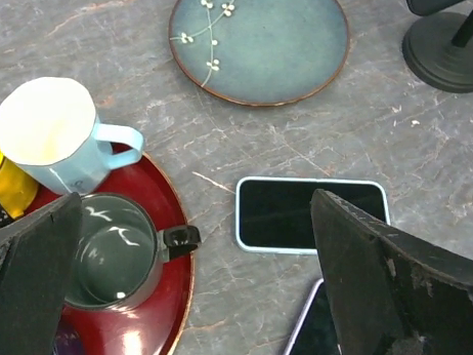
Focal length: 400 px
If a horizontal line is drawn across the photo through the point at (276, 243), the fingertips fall above it.
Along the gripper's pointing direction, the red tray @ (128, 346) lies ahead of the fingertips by 13 millimeters.
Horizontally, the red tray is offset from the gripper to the left.
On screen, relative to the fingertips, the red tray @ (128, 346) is lower.
